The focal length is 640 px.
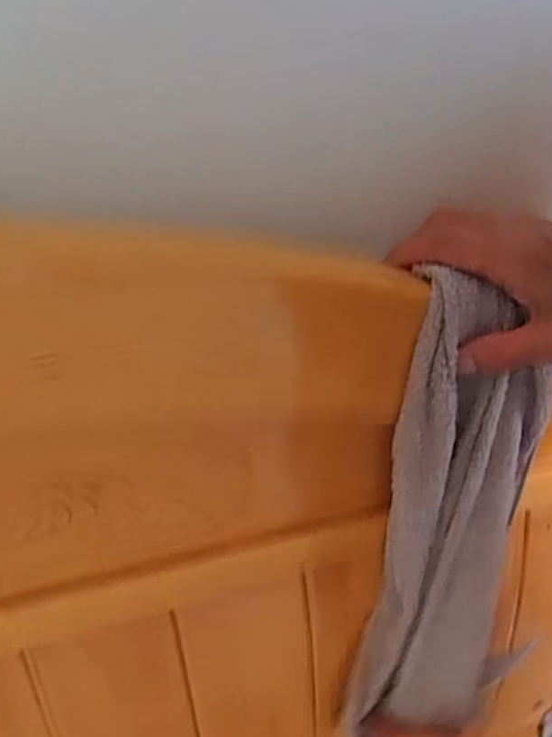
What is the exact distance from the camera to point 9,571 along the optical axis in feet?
1.155

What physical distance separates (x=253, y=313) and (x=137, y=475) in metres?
0.110

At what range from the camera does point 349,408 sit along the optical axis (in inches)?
14.54

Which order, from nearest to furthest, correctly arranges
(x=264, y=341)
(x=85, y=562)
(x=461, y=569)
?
1. (x=264, y=341)
2. (x=85, y=562)
3. (x=461, y=569)

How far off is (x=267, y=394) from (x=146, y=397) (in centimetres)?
6.5

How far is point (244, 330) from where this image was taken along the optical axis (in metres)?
0.326

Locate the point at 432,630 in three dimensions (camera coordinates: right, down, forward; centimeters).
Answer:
(10.9, 18.0, 41.3)

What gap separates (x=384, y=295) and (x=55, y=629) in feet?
0.893

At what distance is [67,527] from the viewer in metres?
0.353

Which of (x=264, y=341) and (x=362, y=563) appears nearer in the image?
(x=264, y=341)

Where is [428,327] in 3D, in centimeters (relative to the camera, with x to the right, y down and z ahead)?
(8.1, -1.9, 35.1)

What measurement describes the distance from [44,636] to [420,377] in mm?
270

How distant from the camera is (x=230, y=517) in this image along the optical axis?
15.23 inches

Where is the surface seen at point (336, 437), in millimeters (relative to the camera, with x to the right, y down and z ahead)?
(36, 42, 376)

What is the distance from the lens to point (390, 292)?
34.7 cm

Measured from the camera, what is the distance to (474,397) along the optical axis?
0.378m

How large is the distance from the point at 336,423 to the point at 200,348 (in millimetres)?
98

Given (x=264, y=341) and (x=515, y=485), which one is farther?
(x=515, y=485)

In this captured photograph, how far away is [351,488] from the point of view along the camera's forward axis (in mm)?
404

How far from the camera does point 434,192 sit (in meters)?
0.487

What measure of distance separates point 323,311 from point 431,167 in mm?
185

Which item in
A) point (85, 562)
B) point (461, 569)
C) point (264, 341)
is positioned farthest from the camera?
point (461, 569)
